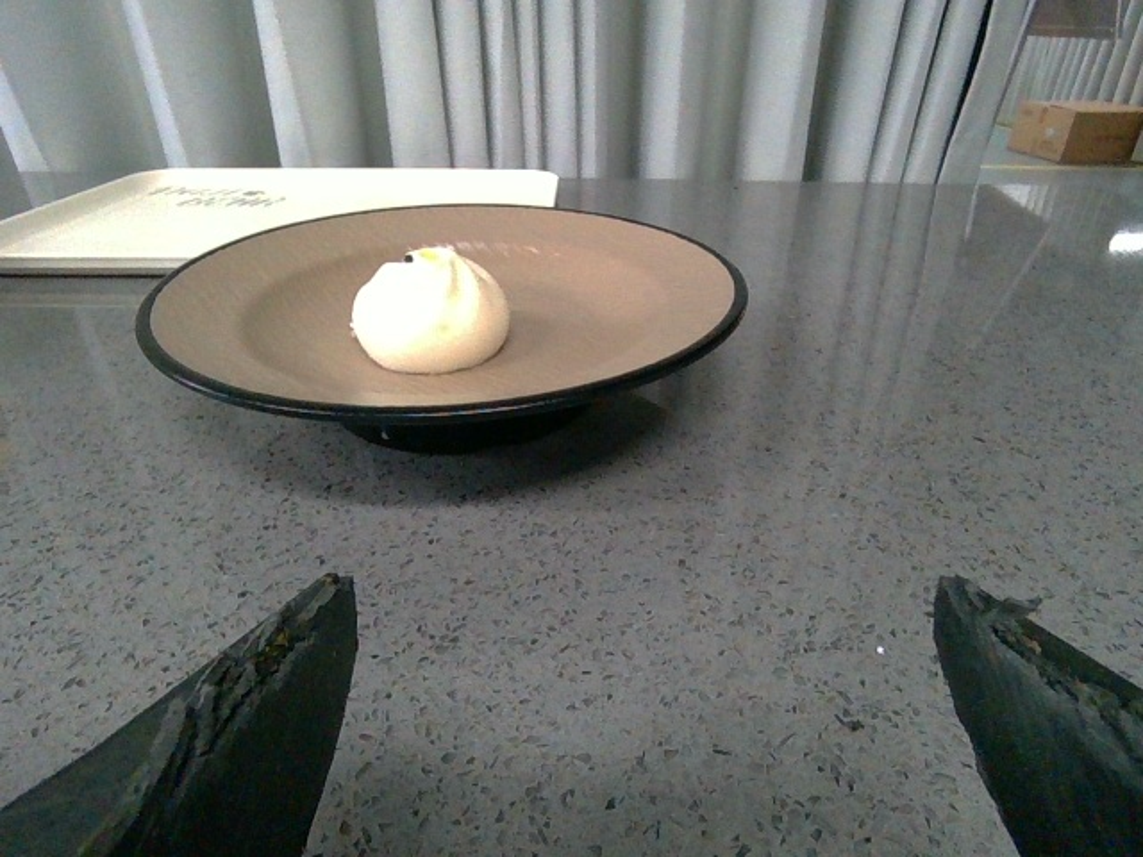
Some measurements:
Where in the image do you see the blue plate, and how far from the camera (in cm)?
Not found
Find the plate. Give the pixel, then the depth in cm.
609,286, 32.2 centimetres
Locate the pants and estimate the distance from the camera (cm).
Not in frame
